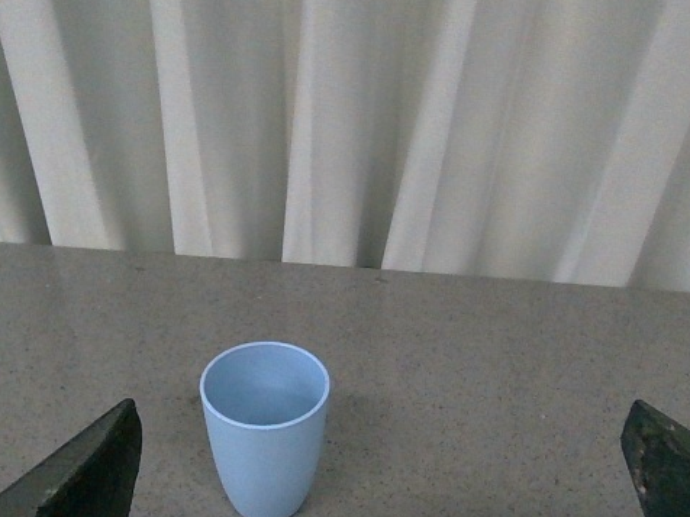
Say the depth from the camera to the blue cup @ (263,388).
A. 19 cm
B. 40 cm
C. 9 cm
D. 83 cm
B. 40 cm
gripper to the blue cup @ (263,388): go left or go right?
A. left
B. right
A. left
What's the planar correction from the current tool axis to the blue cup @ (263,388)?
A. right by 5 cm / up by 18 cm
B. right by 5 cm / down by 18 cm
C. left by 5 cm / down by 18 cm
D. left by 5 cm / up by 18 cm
C. left by 5 cm / down by 18 cm
